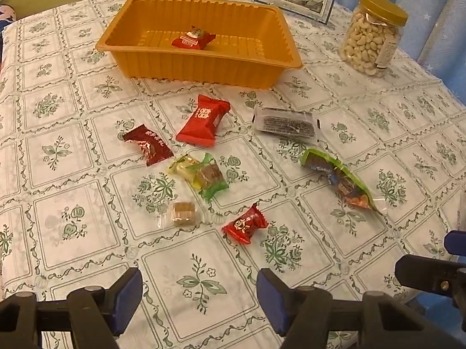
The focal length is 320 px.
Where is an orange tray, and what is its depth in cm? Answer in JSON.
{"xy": [253, 47], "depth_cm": 49.9}
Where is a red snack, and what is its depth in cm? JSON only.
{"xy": [199, 131], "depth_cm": 34.8}
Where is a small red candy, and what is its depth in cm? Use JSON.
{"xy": [244, 226], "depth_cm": 28.2}
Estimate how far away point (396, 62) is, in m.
0.555
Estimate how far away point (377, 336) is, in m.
0.064
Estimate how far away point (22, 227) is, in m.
0.280
